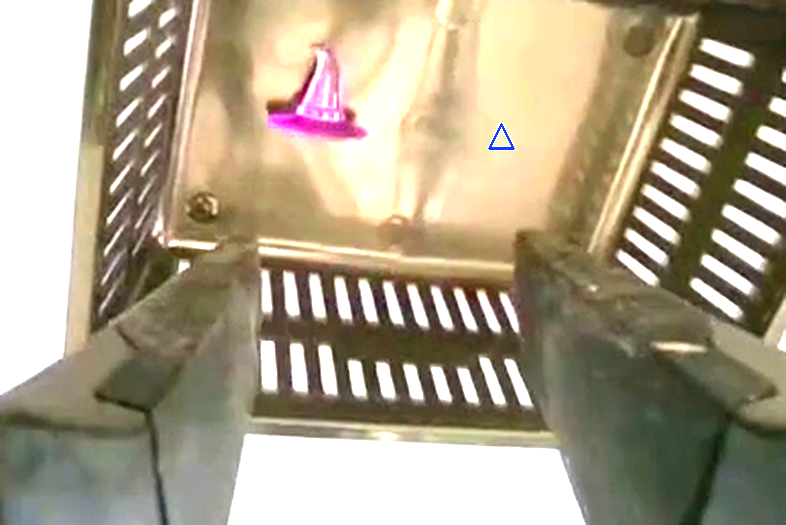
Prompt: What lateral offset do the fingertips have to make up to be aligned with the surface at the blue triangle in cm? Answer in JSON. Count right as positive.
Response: {"right_cm": 3.6}

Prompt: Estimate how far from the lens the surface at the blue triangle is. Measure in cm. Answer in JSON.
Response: {"estimate_cm": 18.6}

